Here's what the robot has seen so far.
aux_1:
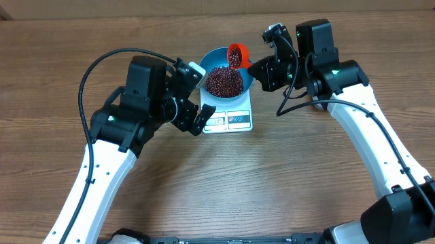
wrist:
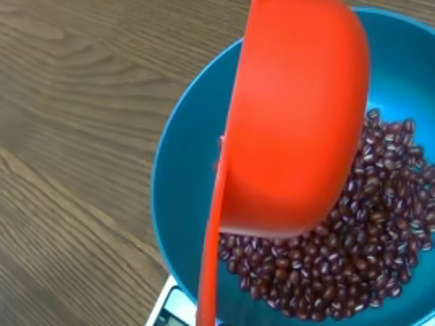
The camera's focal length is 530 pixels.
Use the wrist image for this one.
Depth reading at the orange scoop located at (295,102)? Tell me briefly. The z-distance from the camera to the orange scoop located at (295,102) is 10.4 cm.
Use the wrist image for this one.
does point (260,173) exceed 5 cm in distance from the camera yes
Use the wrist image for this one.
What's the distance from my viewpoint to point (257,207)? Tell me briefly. From the lens, point (257,207) is about 11.1 cm away.
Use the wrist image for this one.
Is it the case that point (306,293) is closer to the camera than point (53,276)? yes
